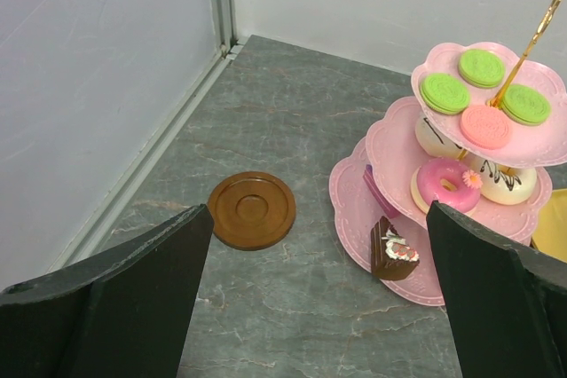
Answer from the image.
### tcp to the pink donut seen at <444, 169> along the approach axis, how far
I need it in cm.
16 cm.

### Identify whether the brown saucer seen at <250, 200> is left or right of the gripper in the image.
Left.

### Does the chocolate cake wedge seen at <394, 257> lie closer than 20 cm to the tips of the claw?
No.

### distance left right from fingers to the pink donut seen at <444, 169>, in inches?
5 in to the right.

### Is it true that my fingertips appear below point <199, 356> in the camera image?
No.

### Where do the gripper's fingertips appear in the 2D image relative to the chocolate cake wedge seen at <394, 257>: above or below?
Above.

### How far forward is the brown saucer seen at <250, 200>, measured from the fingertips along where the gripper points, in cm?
20 cm.

